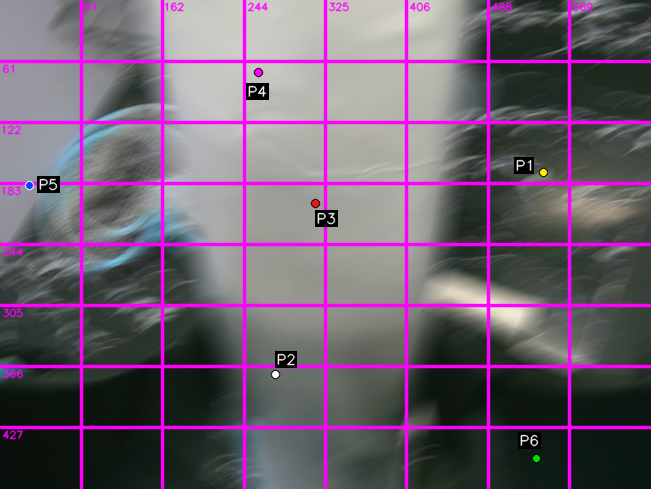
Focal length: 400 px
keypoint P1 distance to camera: 34.8 cm
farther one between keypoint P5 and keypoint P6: Keypoint P5
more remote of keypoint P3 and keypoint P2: Keypoint P2
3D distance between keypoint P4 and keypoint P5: 66.5 cm
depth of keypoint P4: 6.2 cm
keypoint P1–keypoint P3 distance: 34.2 cm
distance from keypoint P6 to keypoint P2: 5.7 cm
